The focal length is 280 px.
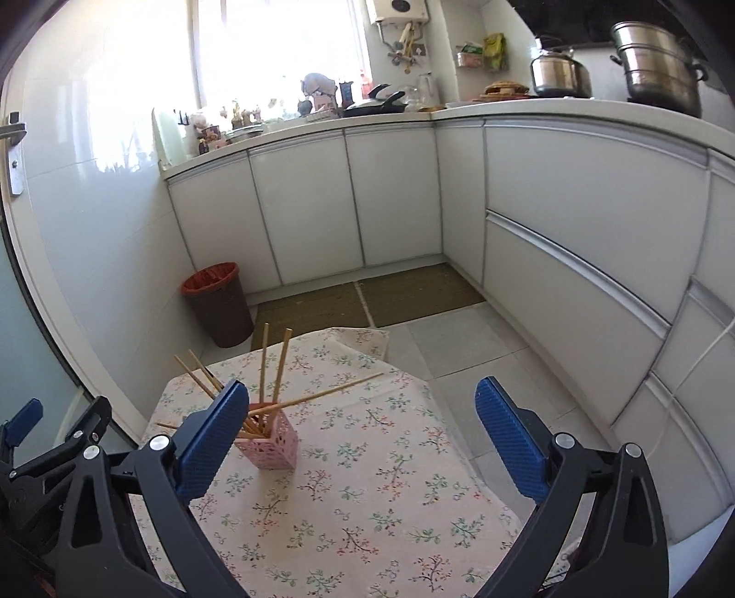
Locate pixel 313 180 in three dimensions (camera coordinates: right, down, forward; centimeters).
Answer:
(-20.3, -51.6, 109.1)

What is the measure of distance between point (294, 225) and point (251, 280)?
341 millimetres

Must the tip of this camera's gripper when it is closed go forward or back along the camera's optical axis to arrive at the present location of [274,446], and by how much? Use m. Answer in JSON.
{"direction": "forward", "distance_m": 0.221}

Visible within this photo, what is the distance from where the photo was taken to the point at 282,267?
1274mm

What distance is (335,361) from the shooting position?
1.930ft

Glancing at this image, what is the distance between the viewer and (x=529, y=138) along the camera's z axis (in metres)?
0.56

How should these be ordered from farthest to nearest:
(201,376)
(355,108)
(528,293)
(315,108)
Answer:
1. (315,108)
2. (355,108)
3. (528,293)
4. (201,376)

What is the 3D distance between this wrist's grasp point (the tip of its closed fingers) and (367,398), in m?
0.40

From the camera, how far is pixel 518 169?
651 mm

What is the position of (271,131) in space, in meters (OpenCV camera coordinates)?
(-0.527, -0.996, 1.354)

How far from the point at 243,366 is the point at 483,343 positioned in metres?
0.78

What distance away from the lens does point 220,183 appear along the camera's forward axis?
100.9cm

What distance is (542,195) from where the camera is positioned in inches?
23.41

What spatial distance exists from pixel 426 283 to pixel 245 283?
86.4 centimetres

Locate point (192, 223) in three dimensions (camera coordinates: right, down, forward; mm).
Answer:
(-759, -360, 1064)

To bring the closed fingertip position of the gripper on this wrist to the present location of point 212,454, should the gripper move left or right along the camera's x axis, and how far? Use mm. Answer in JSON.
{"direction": "left", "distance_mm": 51}

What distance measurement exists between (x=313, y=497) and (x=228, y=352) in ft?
2.90

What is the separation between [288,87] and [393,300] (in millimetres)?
1437

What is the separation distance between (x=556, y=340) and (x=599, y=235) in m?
0.34

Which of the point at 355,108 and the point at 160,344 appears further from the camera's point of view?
the point at 355,108

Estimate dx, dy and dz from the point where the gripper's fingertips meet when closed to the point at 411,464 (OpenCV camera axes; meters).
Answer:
(0.073, 0.206, 0.246)

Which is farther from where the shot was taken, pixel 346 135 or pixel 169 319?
pixel 346 135

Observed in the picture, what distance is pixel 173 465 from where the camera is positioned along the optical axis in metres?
0.06

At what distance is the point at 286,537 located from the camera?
28.9cm

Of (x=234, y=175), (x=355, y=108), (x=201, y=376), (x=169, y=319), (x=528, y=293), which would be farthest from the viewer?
(x=355, y=108)

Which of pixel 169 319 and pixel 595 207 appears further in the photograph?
pixel 169 319

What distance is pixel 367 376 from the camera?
0.55 m
